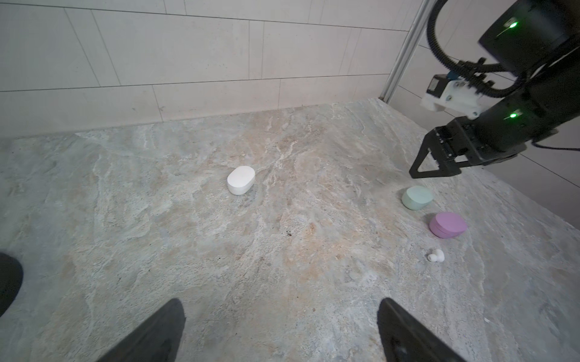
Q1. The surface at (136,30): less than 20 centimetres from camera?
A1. no

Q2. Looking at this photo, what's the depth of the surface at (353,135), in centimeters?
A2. 56 centimetres

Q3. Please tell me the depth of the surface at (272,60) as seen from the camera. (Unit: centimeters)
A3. 55 centimetres

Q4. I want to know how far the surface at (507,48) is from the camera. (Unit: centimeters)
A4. 21 centimetres

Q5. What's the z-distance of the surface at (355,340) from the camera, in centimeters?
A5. 24 centimetres

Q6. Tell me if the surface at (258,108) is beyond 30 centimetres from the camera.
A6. yes

